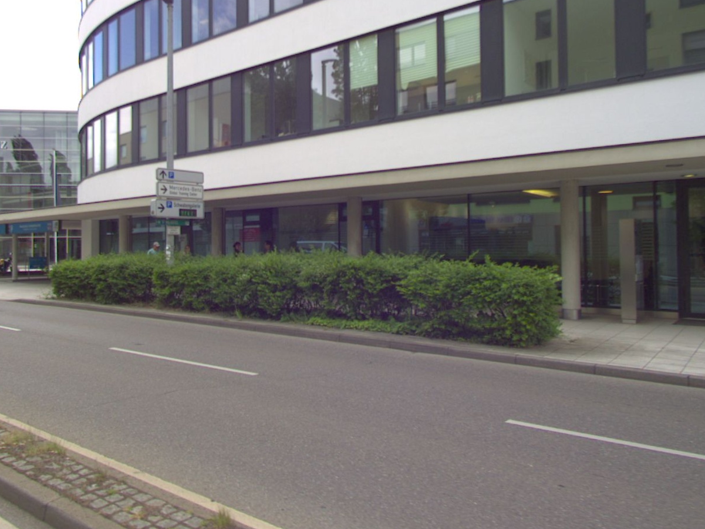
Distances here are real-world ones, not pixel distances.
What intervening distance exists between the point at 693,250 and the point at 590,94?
12.3 ft

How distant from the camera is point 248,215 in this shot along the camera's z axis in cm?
1870

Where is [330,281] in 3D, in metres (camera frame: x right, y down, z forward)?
(-0.43, 0.32, 11.38)

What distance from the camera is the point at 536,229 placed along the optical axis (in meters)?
38.6

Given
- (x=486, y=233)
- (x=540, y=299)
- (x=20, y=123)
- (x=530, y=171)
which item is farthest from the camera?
(x=20, y=123)

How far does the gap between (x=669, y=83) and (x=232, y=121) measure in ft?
47.1

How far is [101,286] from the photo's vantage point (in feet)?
49.8

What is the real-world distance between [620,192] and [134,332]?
36.7 feet

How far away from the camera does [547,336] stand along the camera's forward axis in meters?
9.68

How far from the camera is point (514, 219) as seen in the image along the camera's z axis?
39322 mm

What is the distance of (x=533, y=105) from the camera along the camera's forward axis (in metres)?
13.0

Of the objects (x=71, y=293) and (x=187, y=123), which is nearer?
(x=71, y=293)

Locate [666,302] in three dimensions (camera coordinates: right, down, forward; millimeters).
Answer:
(6462, 741, 13387)

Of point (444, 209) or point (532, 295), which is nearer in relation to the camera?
point (532, 295)

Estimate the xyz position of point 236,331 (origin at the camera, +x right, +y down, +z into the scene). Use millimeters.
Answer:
(-2429, 1362, 12103)

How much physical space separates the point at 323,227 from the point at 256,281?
38522 mm

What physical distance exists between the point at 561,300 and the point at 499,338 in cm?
112

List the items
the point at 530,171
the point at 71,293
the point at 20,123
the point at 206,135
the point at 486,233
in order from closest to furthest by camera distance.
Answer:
1. the point at 530,171
2. the point at 71,293
3. the point at 206,135
4. the point at 486,233
5. the point at 20,123

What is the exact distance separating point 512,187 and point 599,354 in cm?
393

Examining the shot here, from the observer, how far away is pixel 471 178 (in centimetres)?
1199

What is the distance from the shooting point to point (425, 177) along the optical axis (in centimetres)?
1253

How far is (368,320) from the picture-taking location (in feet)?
36.6

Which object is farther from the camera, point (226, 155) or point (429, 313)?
point (226, 155)
